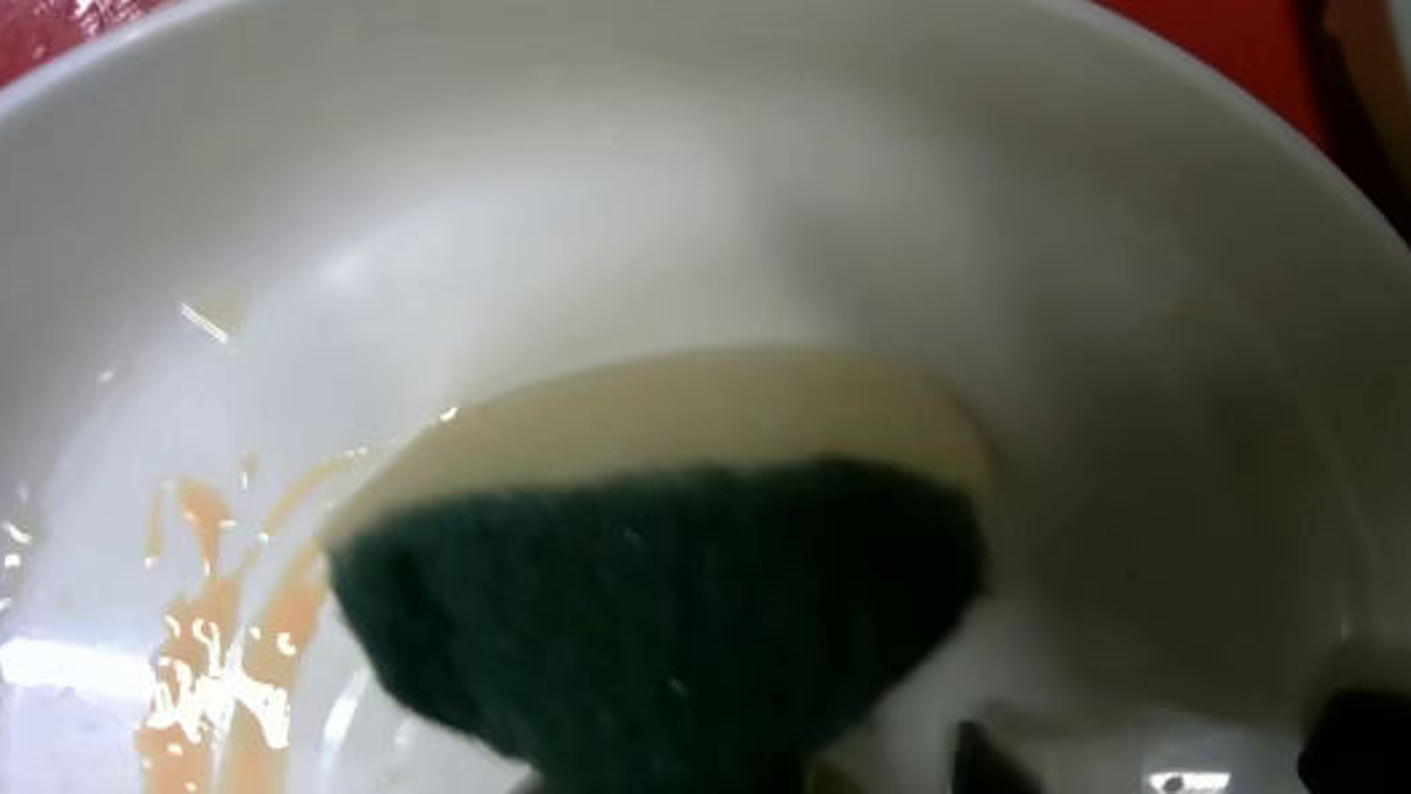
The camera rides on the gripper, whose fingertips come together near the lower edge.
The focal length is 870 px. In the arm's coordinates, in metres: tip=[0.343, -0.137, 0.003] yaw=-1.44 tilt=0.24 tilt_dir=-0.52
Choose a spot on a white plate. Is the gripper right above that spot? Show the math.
White plate: at (465, 183)
Spot straight below the gripper: (776, 773)
Error right in the picture ≈ -0.028 m
Error up in the picture ≈ 0.061 m
Picture right, in the arm's axes = (cos(yaw), sin(yaw)) = (cos(-1.44), sin(-1.44)) = (0.130, -0.991)
Picture up, in the arm's axes = (-sin(yaw), cos(yaw)) = (0.991, 0.130)
Move = error right * picture right + error up * picture up = -0.028 * (0.130, -0.991) + 0.061 * (0.991, 0.130) = (0.057, 0.036) m
Target = tip + move = (0.343, -0.137) + (0.057, 0.036) = (0.400, -0.101) m
Length of the move = sqrt(0.057^2 + 0.036^2) = 0.067 m
Lined up (within 0.02 m)? 0.067 >= 0.02, so no
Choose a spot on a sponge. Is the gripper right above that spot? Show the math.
Sponge: at (661, 556)
Spot straight below the gripper: (776, 773)
Error right in the picture ≈ -0.012 m
Error up in the picture ≈ 0.027 m
Picture right, in the arm's axes = (cos(yaw), sin(yaw)) = (cos(-1.44), sin(-1.44)) = (0.130, -0.991)
Picture up, in the arm's axes = (-sin(yaw), cos(yaw)) = (0.991, 0.130)
Move = error right * picture right + error up * picture up = -0.012 * (0.130, -0.991) + 0.027 * (0.991, 0.130) = (0.025, 0.015) m
Target = tip + move = (0.343, -0.137) + (0.025, 0.015) = (0.368, -0.122) m
Length of the move = sqrt(0.025^2 + 0.015^2) = 0.029 m
Lined up (within 0.02 m)? 0.029 >= 0.02, so no
